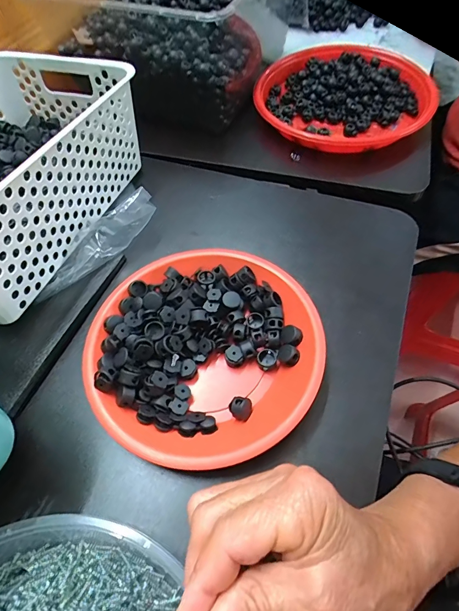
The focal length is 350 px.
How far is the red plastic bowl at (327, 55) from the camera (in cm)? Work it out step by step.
Endpoints: (253, 98), (438, 98)
True size ≈ 26.1 cm
Apparent size = 438 - 253 = 185 px
Distance = focal length * true size / apparent size = 350 * 26.1 / 185 = 49.4 cm
